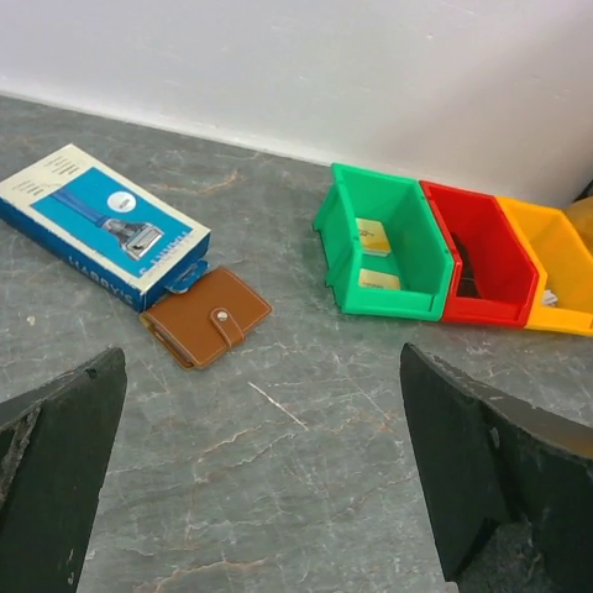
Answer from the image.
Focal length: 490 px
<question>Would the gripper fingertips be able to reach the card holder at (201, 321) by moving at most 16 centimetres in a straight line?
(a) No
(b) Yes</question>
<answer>a</answer>
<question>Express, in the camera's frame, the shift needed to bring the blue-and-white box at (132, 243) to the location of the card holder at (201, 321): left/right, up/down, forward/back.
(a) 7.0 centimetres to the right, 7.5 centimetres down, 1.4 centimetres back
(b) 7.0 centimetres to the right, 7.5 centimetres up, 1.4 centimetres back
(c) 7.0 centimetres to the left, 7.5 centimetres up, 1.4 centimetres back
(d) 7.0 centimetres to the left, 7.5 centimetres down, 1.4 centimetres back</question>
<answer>a</answer>
